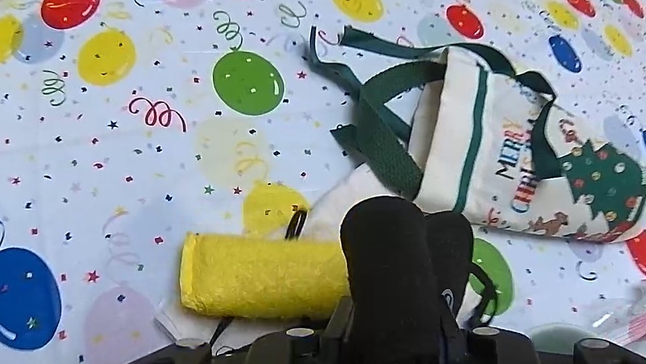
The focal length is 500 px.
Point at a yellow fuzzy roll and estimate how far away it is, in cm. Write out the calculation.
Pixel: (235, 276)
Edges: (262, 318), (266, 240)
Apparent span = √((266 - 262)² + (318 - 240)²) = 78 px
Physical span ≈ 3.4 cm
Distance = focal length · physical span / apparent span = 500 · 3.4 / 78 = 21.8 cm
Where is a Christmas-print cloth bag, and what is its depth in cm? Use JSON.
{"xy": [490, 149], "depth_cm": 27.8}
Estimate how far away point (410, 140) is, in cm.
29.7
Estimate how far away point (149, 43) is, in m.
0.28
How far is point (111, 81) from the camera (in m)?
0.25
